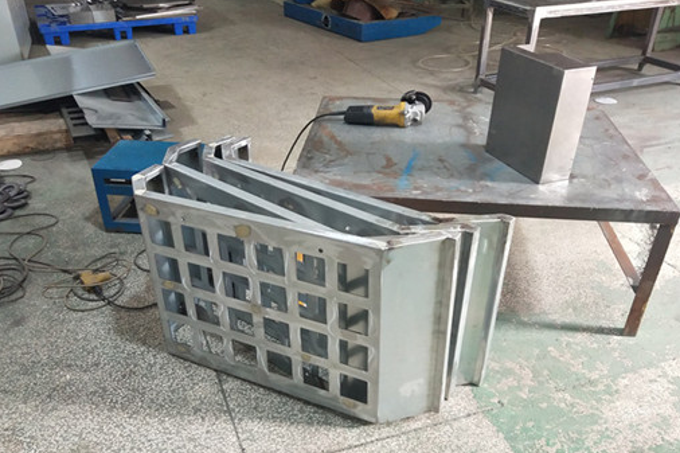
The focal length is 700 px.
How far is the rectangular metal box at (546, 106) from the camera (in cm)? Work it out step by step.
Endpoints: (558, 52), (531, 181)
Actual size ≈ 41.6 cm
Size in the image = √((558 − 531)² + (181 − 52)²) = 132 px
Depth = focal length × actual size / size in the image = 700 × 41.6 / 132 = 220.6 cm
